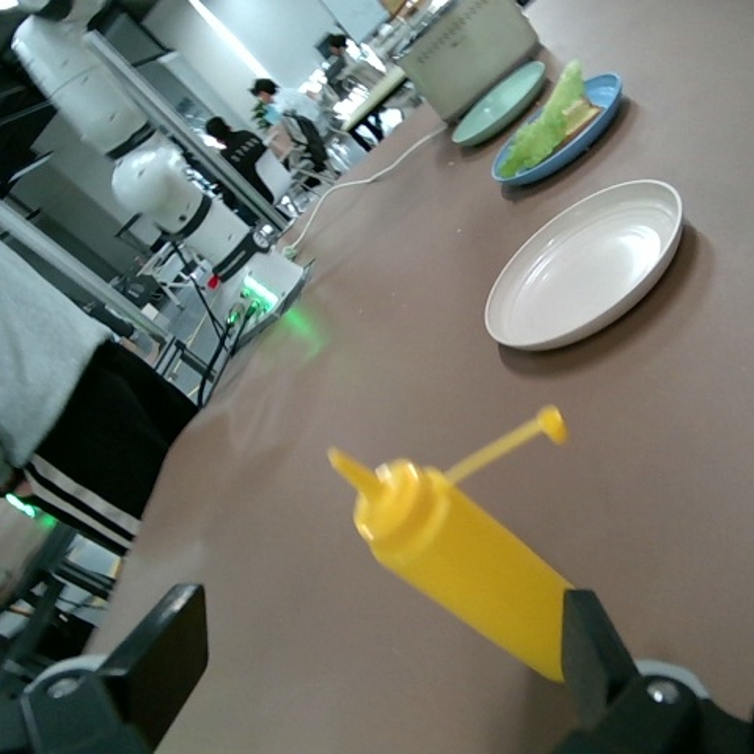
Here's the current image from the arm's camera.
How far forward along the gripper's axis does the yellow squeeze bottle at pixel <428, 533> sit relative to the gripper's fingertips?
3.2 in more.
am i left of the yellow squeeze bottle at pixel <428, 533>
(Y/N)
Y
